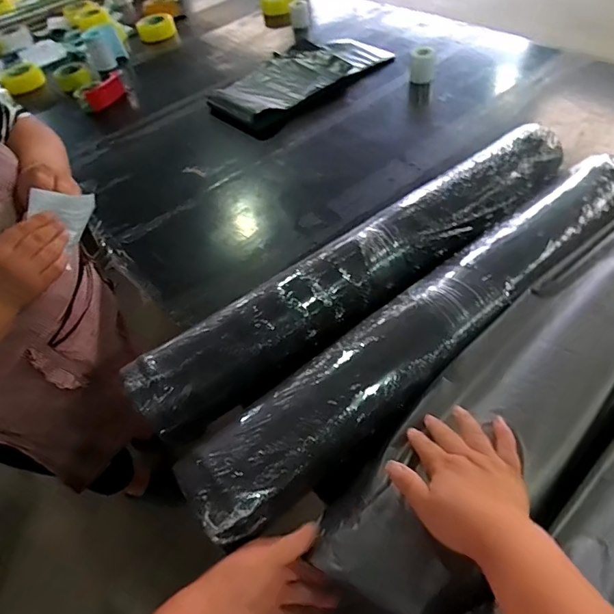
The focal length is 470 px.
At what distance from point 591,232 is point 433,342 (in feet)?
1.094

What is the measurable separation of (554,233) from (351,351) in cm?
37.8

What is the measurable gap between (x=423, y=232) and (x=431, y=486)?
41.0cm

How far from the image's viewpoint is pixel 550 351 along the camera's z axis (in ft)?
1.887

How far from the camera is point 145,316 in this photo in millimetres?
1639

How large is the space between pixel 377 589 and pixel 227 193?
0.844m

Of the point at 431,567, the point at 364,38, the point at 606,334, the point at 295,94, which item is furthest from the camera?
the point at 364,38

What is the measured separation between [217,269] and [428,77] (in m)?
0.835

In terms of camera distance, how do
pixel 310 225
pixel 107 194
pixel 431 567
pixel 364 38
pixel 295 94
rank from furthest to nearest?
pixel 364 38 > pixel 295 94 > pixel 107 194 > pixel 310 225 > pixel 431 567

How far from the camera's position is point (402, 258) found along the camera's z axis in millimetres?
723

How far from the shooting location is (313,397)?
0.559 meters

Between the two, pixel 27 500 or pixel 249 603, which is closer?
pixel 249 603

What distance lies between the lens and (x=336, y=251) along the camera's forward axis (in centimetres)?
69.9

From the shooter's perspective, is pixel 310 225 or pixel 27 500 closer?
pixel 310 225

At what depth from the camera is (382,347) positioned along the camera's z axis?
60.6 centimetres

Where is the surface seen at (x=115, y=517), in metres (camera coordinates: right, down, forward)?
(-0.593, 0.652, 1.443)

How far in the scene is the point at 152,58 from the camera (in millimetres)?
1625

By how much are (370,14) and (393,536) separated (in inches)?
66.11

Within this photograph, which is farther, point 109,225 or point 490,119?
point 490,119

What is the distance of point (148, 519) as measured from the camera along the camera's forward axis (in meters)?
1.489

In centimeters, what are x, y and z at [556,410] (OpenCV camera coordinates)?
(28.1, 11.7, 52.4)

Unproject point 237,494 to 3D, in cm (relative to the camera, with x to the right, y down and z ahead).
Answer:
(-7.5, 20.1, 50.1)

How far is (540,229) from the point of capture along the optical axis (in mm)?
694
